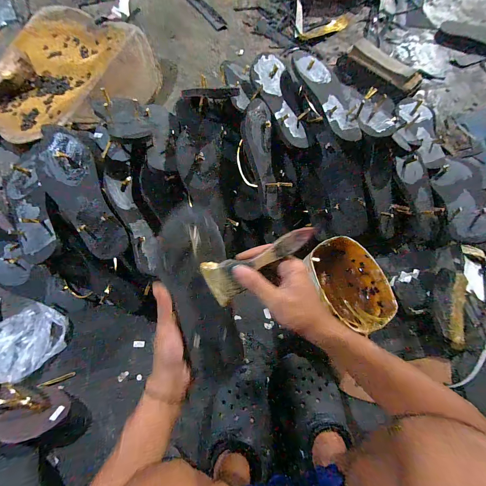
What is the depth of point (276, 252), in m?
0.305
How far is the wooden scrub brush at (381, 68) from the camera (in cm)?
76.3
